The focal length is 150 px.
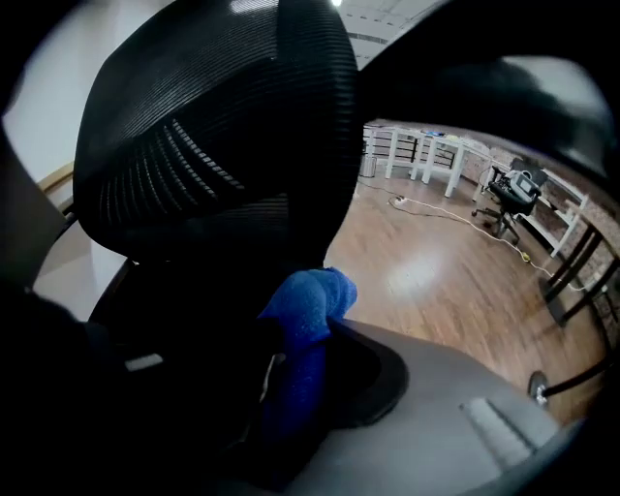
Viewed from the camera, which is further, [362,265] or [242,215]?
[362,265]

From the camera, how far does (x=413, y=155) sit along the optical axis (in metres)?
2.599

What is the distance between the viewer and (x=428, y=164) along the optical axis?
1.793m

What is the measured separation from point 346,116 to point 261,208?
0.304ft

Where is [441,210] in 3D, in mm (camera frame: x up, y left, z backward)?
(409, -1508, -1274)

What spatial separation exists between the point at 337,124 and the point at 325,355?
0.460 feet

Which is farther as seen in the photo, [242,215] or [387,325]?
[387,325]

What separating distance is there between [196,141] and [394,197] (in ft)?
6.205

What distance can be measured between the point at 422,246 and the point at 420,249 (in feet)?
0.144

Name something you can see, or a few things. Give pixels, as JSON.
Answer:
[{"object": "blue cloth", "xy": [315, 295]}]

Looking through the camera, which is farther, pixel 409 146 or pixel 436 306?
pixel 409 146

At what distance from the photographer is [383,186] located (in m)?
1.782

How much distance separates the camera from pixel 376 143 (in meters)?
2.577

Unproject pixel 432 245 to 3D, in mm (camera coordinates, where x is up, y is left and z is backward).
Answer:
(11, -924, -881)

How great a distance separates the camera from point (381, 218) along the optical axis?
117.5 cm

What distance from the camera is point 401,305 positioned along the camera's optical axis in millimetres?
599

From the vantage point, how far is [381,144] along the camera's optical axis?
2565 mm

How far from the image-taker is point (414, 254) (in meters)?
0.837
